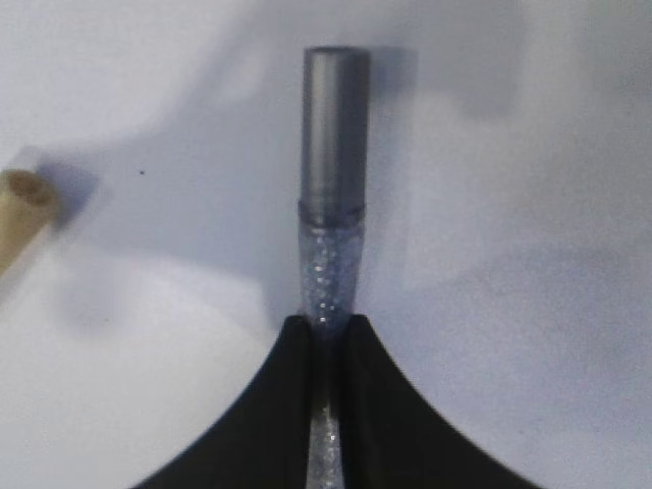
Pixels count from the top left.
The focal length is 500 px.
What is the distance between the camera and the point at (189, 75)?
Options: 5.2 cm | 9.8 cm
9.8 cm
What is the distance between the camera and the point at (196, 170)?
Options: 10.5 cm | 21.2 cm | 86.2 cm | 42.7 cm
10.5 cm
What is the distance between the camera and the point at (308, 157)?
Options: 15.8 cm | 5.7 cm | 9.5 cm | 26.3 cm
9.5 cm
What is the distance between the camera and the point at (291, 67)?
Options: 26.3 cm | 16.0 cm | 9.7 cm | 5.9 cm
9.7 cm
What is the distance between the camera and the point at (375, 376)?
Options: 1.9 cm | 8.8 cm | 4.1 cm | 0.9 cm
8.8 cm
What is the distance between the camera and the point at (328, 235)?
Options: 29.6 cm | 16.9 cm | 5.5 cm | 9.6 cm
9.6 cm
